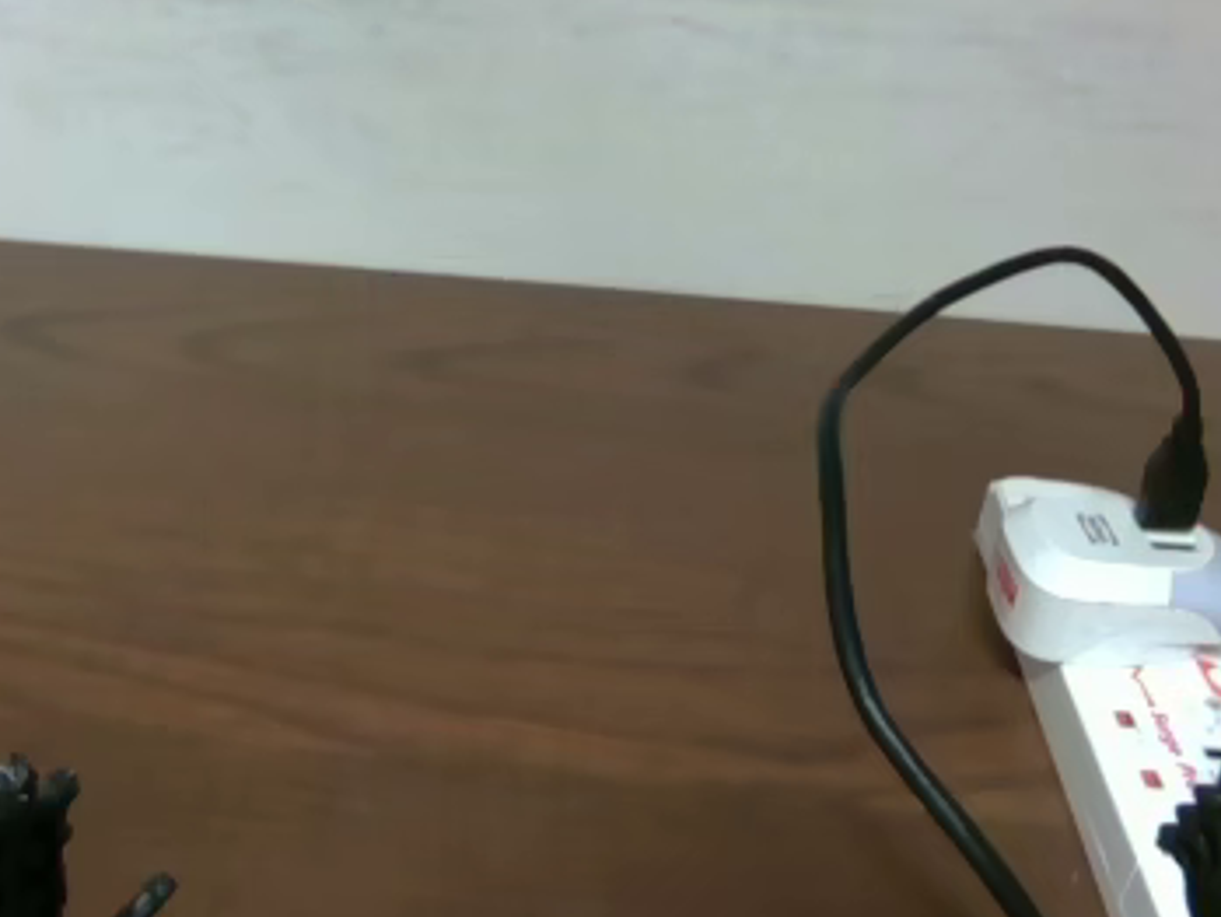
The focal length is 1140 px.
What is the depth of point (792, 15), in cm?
53.9
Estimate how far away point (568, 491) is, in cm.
44.2
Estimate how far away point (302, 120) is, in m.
0.576
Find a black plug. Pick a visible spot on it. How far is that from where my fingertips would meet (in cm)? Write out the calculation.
Where the fingertips would meet: pixel (603, 871), depth ≈ 9.5 cm
Black plug: pixel (1170, 495), depth ≈ 33.5 cm
Ahead = object depth - fingertip depth = 33.5 - 9.5 = 24.0 cm
Right of the fingertips ≈ 16.8 cm
Down from the fingertips ≈ -2.3 cm
Distance = sqrt(ahead^2 + right^2 + down^2) = sqrt(24.0^2 + 16.8^2 + (-2.3)^2) = 29.4 cm
